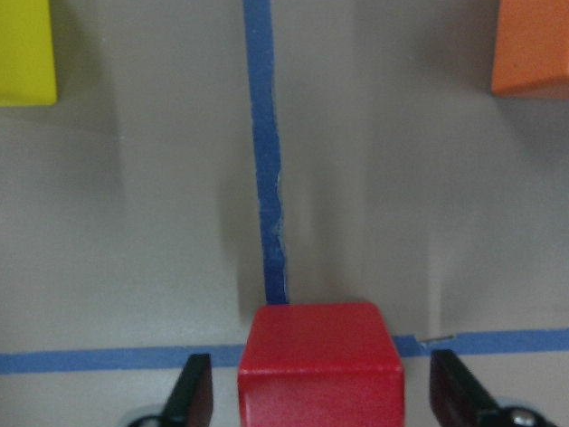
How far does point column 272, row 232 lie from the point of view of this shot? Give it in inches. A rough figure will do. Leave out the unit. -> 7
How far does point column 479, row 187 lie from the point of view of this shot? Give it in inches. A rough figure will do. Leave out the unit. -> 6
How far does point column 90, row 412 lie from the point of view of this shot? Give it in inches. A rough figure will do. Leave out the unit. -> 7
